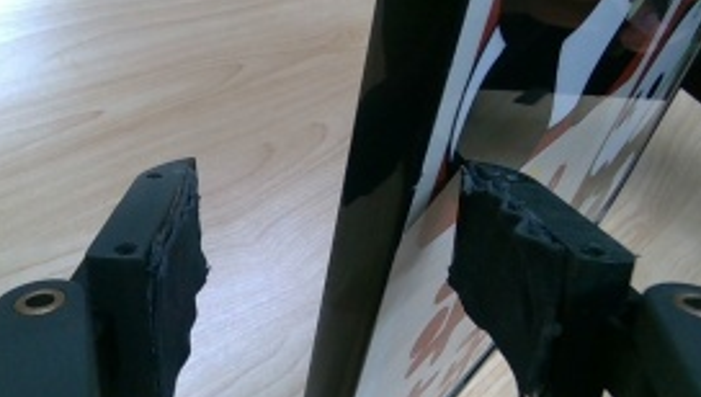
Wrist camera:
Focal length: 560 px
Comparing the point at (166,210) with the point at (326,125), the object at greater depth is the point at (326,125).
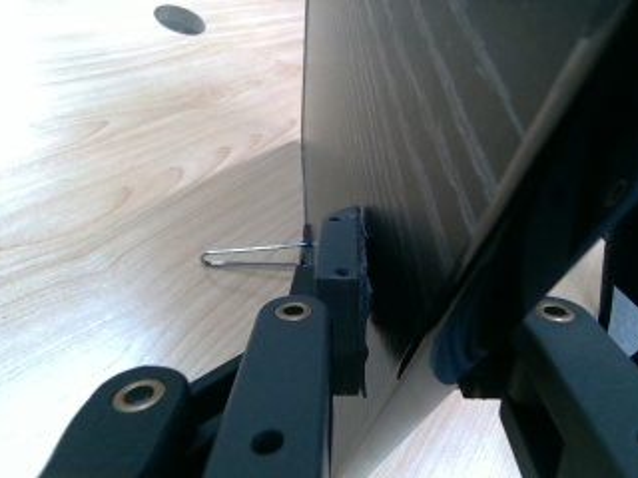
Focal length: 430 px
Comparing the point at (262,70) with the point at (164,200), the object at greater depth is the point at (262,70).
